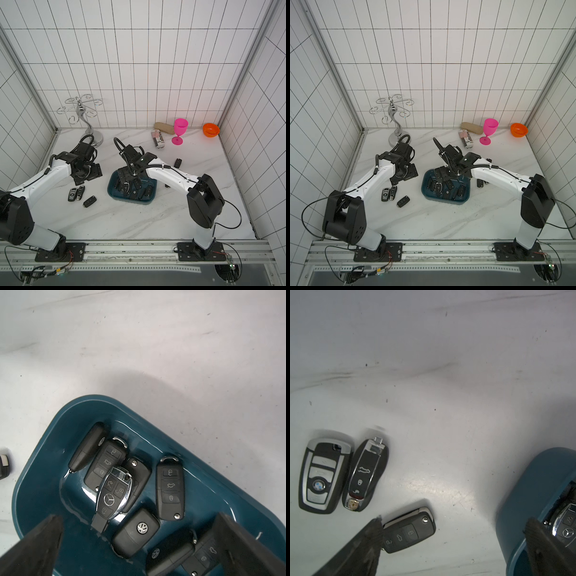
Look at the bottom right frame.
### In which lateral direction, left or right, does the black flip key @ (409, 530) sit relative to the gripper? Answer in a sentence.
Relative to my fingers, the black flip key @ (409, 530) is on my left.

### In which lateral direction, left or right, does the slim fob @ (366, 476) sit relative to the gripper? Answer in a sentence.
Relative to my fingers, the slim fob @ (366, 476) is on my left.

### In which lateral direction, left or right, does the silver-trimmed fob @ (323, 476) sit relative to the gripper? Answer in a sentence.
Relative to my fingers, the silver-trimmed fob @ (323, 476) is on my left.

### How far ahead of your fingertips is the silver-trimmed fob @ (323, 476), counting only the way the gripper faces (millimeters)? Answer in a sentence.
For the fingertips to be even with the silver-trimmed fob @ (323, 476), the arm must advance 60 mm.

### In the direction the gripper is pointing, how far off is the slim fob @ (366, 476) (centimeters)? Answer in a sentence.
The fingertips would draw even with the slim fob @ (366, 476) after a forward move of 6.2 cm.

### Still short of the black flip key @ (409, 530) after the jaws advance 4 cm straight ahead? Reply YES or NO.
YES

